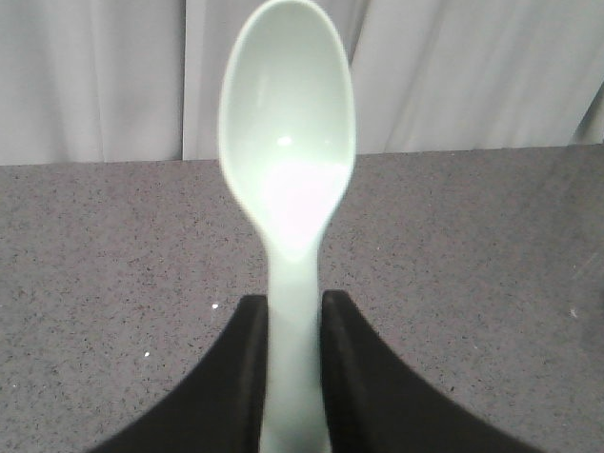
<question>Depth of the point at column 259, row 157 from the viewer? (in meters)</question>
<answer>0.147 meters</answer>
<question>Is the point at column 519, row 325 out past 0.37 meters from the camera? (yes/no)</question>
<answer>yes</answer>
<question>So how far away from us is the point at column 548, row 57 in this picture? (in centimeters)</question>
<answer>73.9 centimeters</answer>
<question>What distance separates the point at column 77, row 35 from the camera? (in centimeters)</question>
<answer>51.3 centimeters</answer>
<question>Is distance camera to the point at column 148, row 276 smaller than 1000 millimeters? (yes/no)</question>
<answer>yes</answer>
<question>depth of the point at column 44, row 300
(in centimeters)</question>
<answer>47.3 centimeters</answer>
